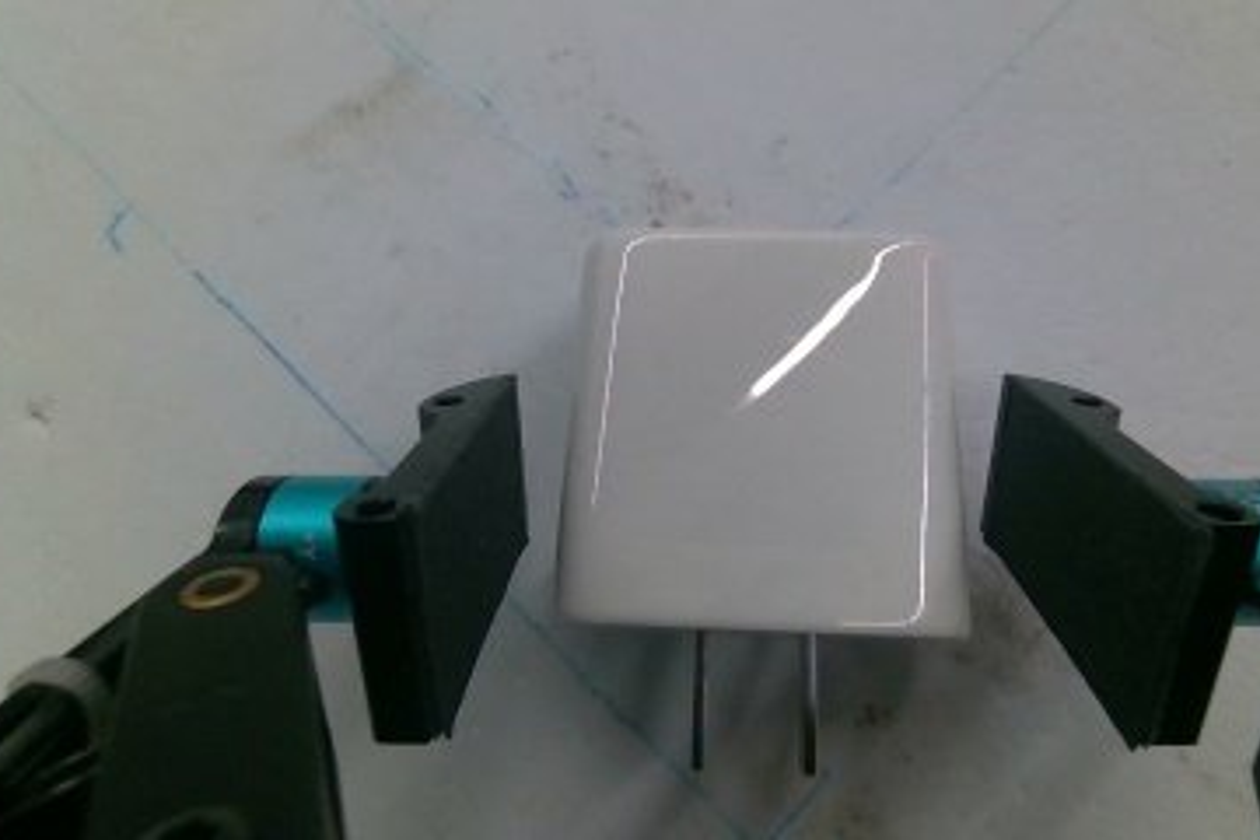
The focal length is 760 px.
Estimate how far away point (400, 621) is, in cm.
6.8
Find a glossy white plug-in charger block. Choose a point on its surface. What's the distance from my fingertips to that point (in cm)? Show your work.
Where the fingertips would meet: pixel (759, 461), depth: about 11.2 cm
Glossy white plug-in charger block: pixel (764, 502), depth: about 8.5 cm
Ahead = object depth - fingertip depth = 8.5 - 11.2 = -2.7 cm
Right of the fingertips: about -0.2 cm
Down from the fingertips: about 0.3 cm
Total distance = sqrt(ahead^2 + right^2 + down^2) = sqrt((-2.7)^2 + (-0.2)^2 + 0.3^2) = 2.7 cm
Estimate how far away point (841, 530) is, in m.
0.083
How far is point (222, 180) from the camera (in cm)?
13.2
